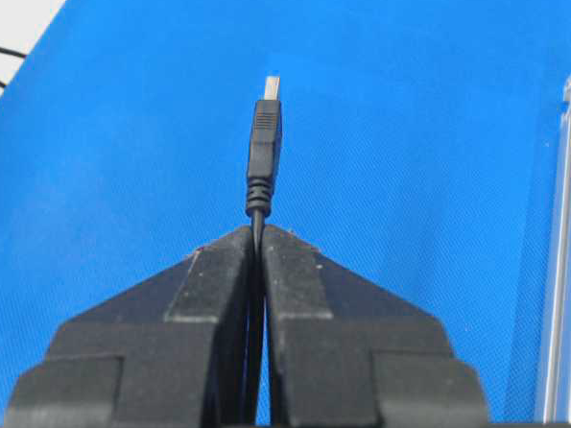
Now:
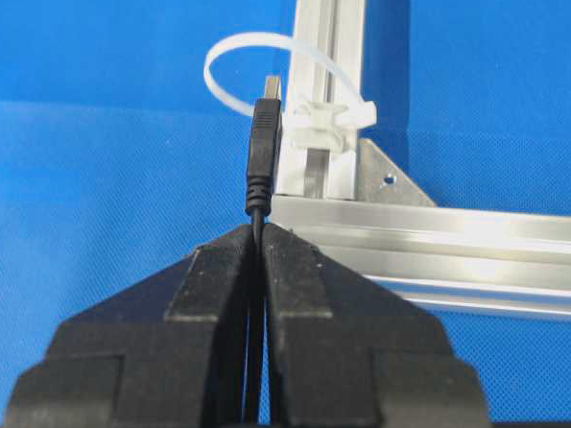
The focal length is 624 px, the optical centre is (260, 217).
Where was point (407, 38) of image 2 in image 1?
out of view
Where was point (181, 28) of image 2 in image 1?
out of view
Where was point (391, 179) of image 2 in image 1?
out of view
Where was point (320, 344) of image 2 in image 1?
on the gripper
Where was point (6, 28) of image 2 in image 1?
out of view
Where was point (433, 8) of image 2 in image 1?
out of view
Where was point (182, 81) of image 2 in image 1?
out of view
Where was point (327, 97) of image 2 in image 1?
out of view
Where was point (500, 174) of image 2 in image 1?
out of view
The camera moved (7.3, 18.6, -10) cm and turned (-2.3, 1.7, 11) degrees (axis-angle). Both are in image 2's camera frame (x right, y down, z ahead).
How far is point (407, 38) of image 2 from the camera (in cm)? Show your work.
In image 1: out of view, so can't triangulate
Depth: about 28.9 cm
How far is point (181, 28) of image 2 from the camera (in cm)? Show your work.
In image 1: out of view, so can't triangulate
Depth: about 30.2 cm
